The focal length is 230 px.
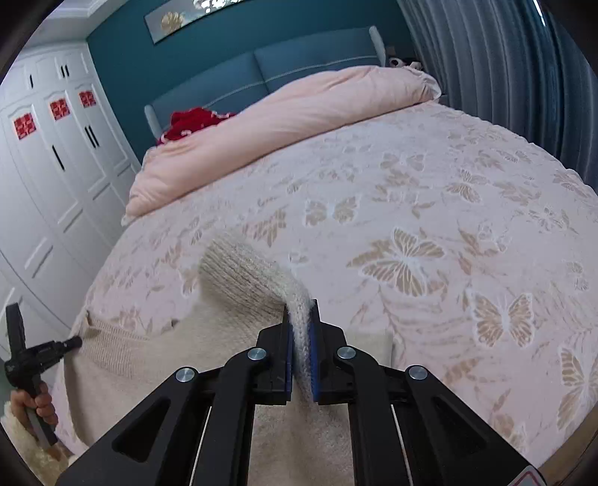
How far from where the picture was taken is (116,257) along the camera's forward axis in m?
0.713

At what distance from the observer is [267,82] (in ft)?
4.507

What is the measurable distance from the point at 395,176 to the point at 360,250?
0.259 m

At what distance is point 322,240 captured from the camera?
41.8cm

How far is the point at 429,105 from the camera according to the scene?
914 millimetres

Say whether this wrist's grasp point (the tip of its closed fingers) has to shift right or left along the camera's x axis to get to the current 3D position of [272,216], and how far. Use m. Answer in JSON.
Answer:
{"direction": "left", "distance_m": 0.066}

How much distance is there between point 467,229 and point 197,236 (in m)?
0.627

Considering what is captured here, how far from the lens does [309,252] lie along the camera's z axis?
40.5 centimetres

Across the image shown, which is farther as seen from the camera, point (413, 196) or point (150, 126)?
point (150, 126)

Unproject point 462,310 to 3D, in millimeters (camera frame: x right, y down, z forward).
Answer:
(205, 75, 235)

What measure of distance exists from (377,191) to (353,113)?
67.2 centimetres

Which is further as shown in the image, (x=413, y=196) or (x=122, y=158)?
(x=122, y=158)

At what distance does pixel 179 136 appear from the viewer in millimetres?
1115

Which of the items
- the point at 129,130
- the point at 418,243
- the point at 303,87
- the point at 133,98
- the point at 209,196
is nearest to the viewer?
the point at 418,243

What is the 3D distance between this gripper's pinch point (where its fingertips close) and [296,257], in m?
0.278

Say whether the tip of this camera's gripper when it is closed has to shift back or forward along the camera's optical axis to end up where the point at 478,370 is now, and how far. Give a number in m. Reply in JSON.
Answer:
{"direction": "forward", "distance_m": 0.045}

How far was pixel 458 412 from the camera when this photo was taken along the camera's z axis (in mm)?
41

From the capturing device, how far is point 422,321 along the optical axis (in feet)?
0.816

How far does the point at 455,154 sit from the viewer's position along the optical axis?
1.670 feet

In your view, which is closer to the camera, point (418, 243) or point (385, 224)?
point (418, 243)

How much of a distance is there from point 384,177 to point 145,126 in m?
2.143

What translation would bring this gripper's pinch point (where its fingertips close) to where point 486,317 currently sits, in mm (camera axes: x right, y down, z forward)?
(232, 47, 83)

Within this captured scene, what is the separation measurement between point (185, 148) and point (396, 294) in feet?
3.691

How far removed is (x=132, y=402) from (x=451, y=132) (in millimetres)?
1104

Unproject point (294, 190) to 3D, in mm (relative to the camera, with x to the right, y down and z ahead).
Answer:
(-16, -158, 591)

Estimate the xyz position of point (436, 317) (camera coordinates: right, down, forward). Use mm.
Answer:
(169, 82, 245)

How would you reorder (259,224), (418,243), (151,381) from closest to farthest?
(151,381) → (418,243) → (259,224)
